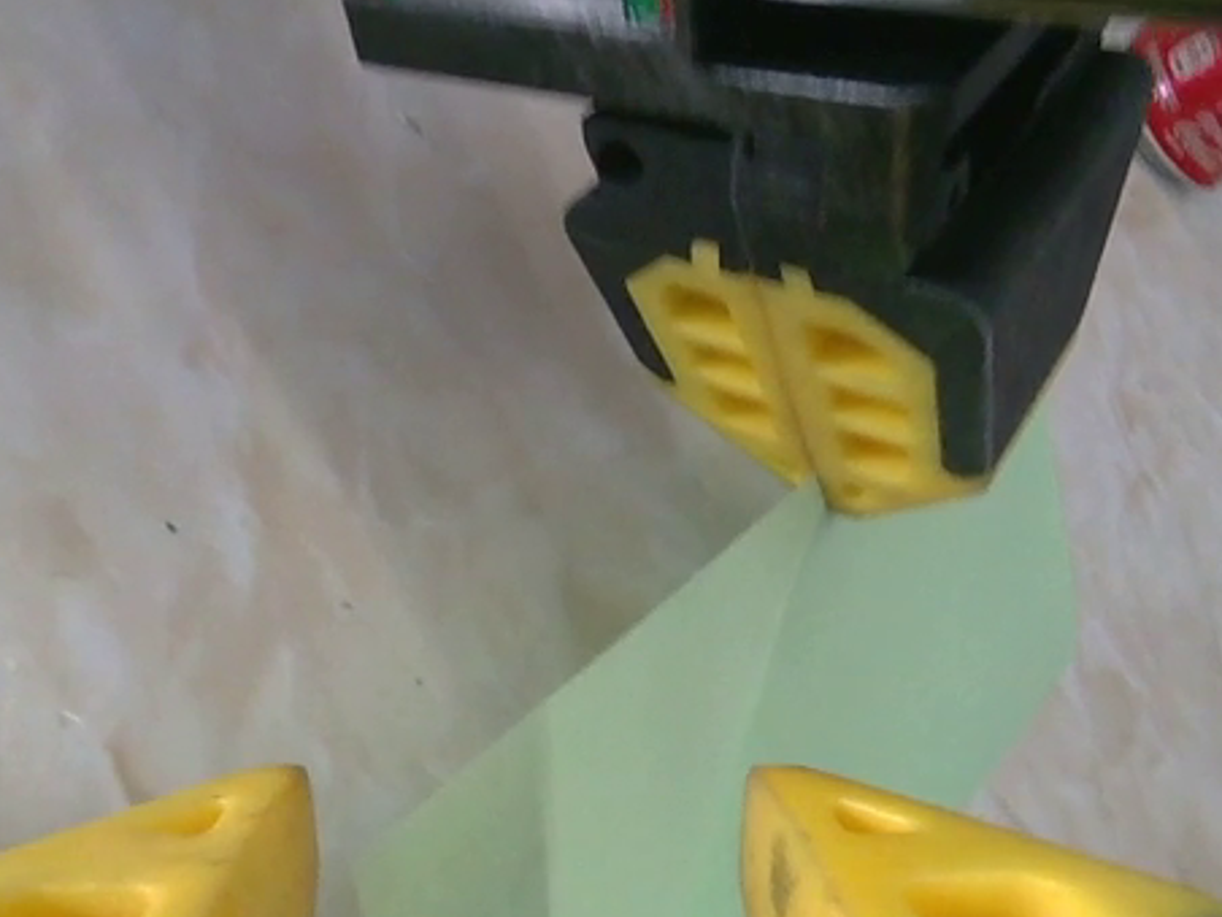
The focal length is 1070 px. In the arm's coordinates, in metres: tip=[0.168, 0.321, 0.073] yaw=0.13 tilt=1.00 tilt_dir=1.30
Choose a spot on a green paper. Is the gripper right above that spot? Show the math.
Green paper: pixel (552, 907)
Where the gripper would land: (284, 852)
Error right in the image: about 0.043 m
Error up in the image: about -0.007 m
Image right, in the arm's axes = (cos(yaw), sin(yaw)) = (cos(0.13), sin(0.13)) = (0.992, 0.130)
Image up, in the arm's axes = (-sin(yaw), cos(yaw)) = (-0.130, 0.992)
Move = error right * image right + error up * image up = 0.043 * (0.992, 0.130) + (-0.007) * (-0.130, 0.992) = (0.044, -0.001) m
New position = tip + move = (0.168, 0.321) + (0.044, -0.001) = (0.212, 0.320) m
Distance to move = sqrt(0.044^2 + (-0.001)^2) = 0.044 m
Lined up (within 0.02 m)? 0.044 >= 0.02, so no
